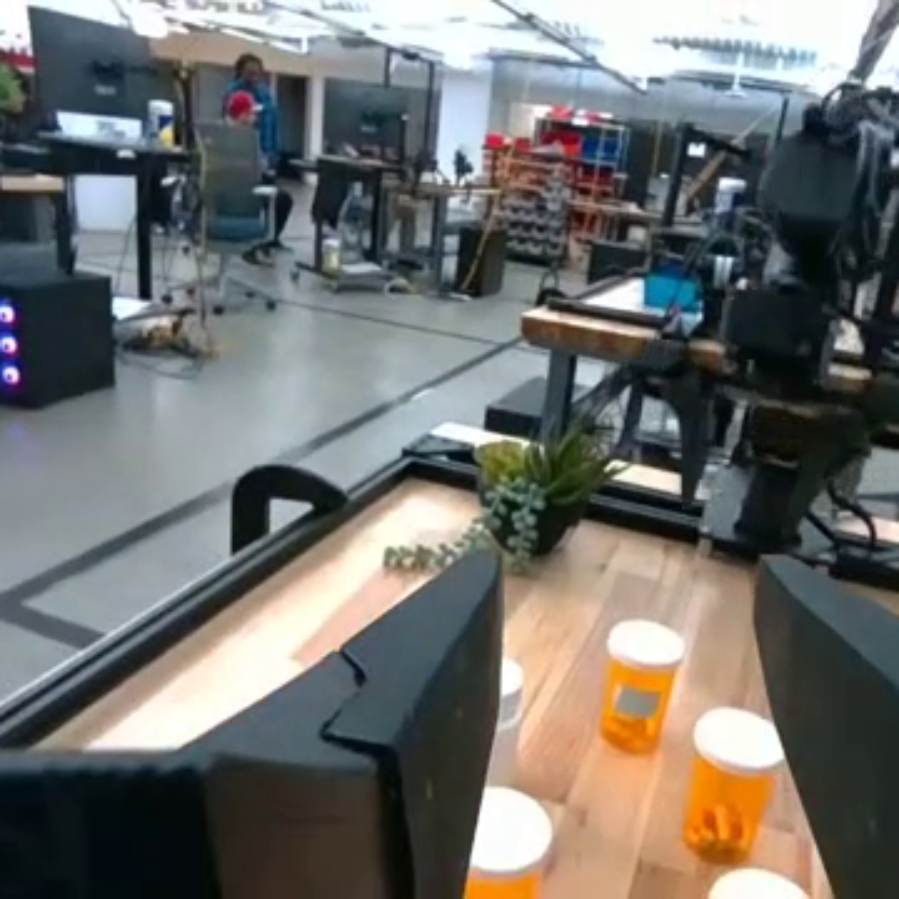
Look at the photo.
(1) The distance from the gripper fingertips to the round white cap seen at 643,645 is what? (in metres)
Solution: About 0.399 metres from the round white cap seen at 643,645.
